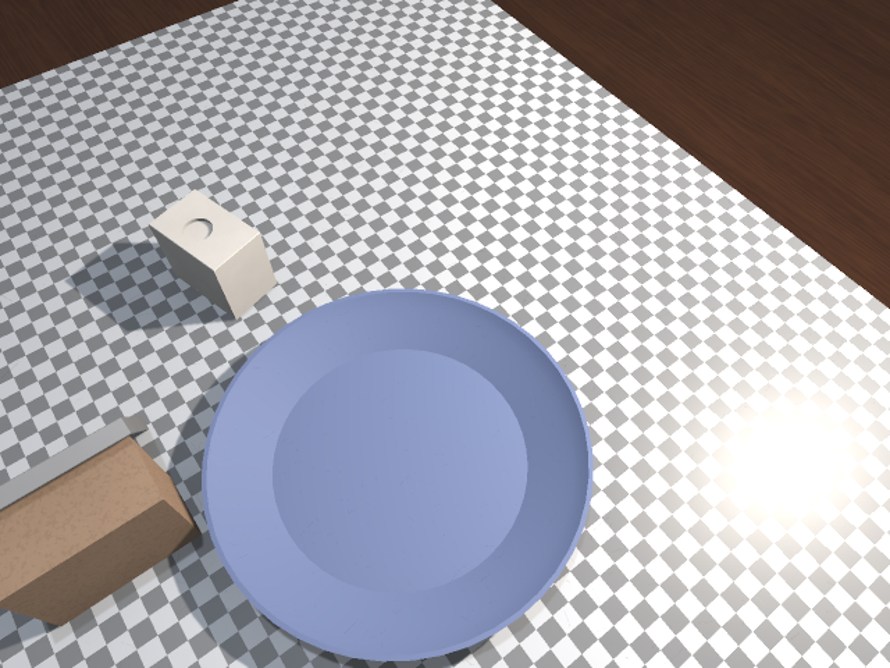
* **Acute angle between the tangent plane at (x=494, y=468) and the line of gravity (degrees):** 90
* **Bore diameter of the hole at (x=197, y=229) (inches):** 1.0
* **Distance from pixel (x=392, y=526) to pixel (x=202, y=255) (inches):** 10.0
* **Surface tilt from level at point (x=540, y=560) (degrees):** 32
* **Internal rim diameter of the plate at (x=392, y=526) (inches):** 10.7
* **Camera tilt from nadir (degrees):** 32
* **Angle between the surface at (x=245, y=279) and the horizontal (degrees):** 90
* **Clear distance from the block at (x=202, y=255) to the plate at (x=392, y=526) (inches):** 2.0
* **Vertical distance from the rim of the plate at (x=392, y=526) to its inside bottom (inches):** 1.0
